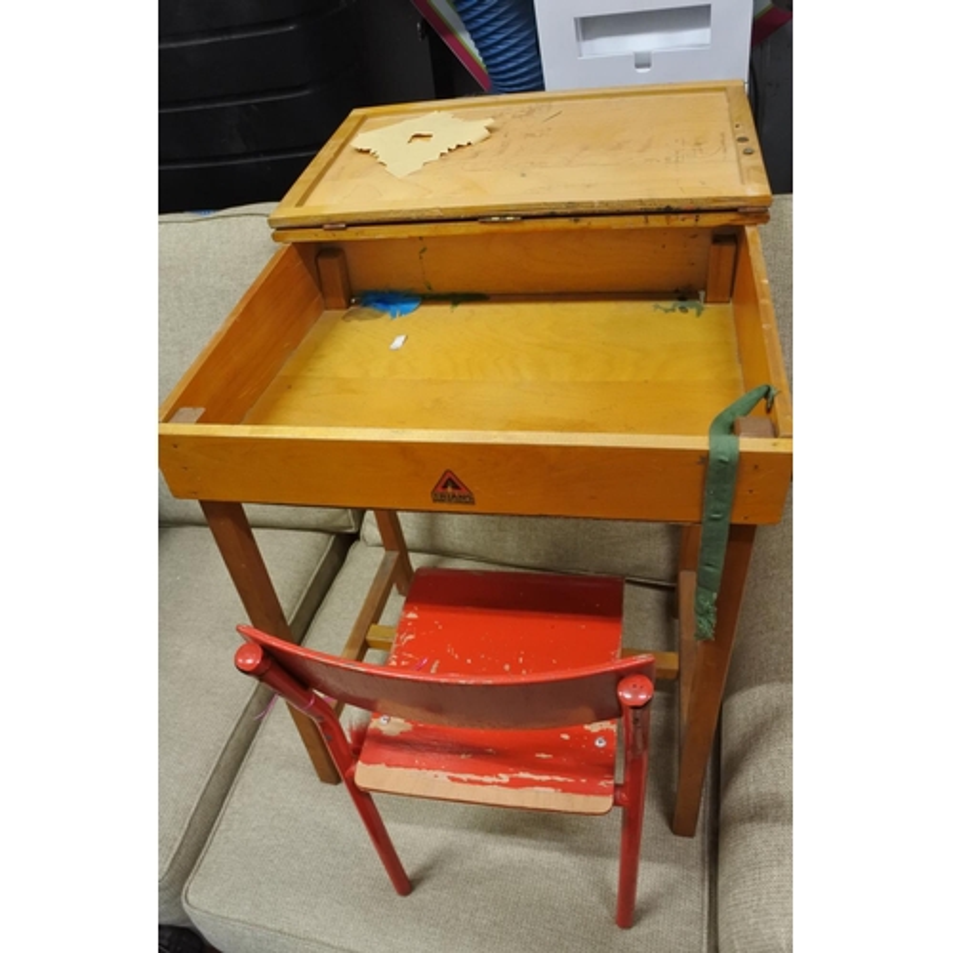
Compute the depth of the wooden desk frame at (486,458) in camera coordinates. Use millimetres.
925mm or so.

Please tell me the depth of the wooden child's desk at (509,347) as seen from the camera. Use millimetres.
That's 1174mm.

Quick one: depth of the desk lid at (544,159), in millimetres?
I'd say 1152mm.

Estimate the distance from the camera to the curved chair backrest at (452,690). Use millimetres.
Depth: 827mm.

How far away does the point at (244,393) sit from the point where this was shot, in millimetres?
Close to 1118mm.

